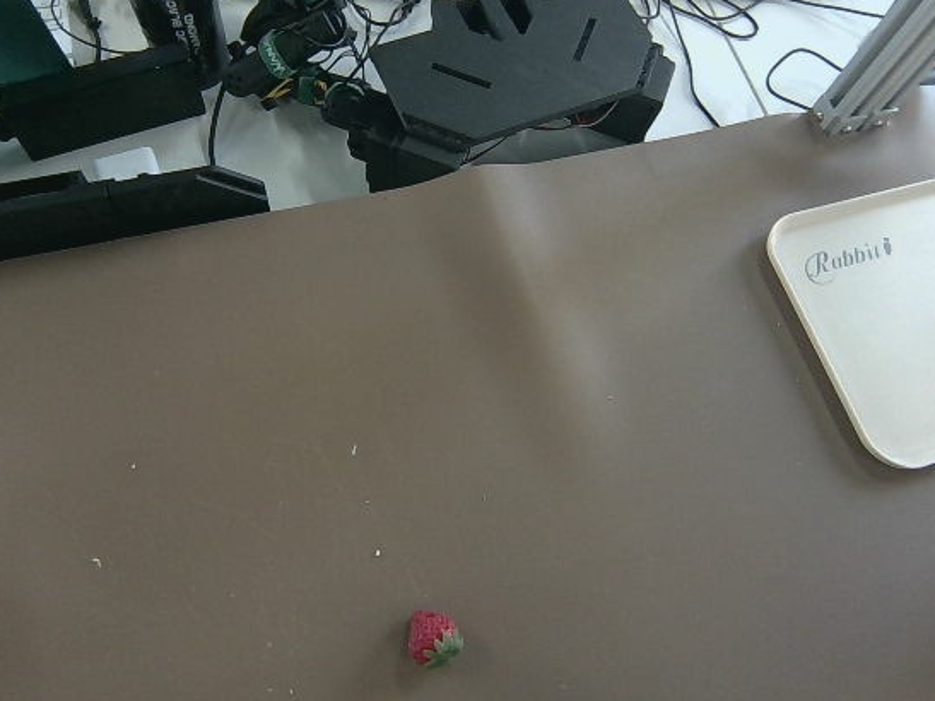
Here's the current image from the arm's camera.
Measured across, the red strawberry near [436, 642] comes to 3 centimeters.
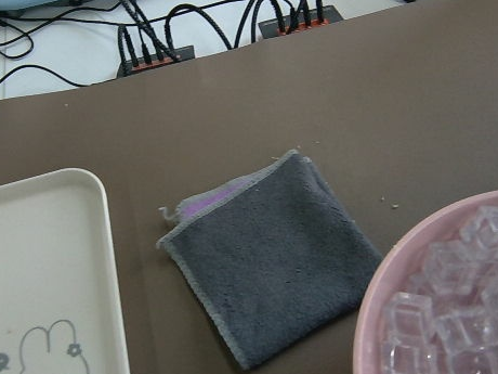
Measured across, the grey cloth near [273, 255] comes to 12 centimeters.
